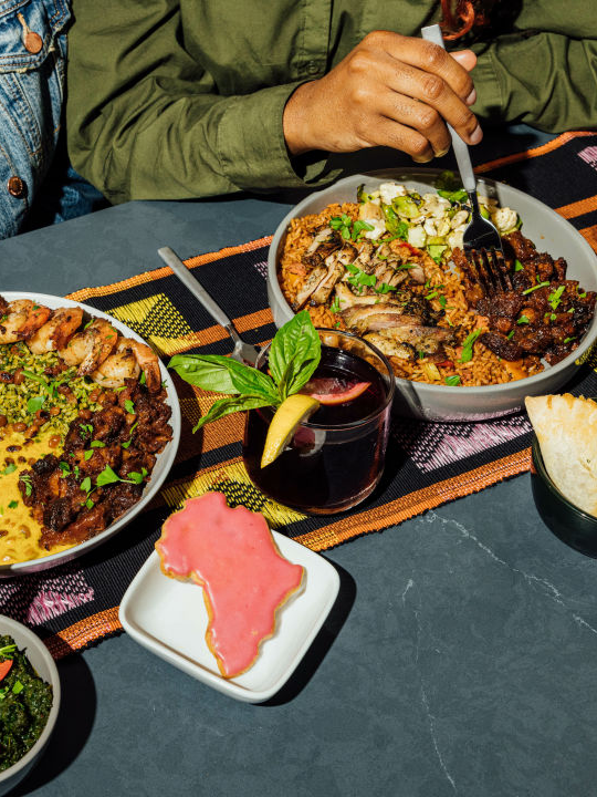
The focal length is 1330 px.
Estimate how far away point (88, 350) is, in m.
0.92
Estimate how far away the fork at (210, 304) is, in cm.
95.8
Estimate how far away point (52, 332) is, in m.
0.93
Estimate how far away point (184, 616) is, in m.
0.81
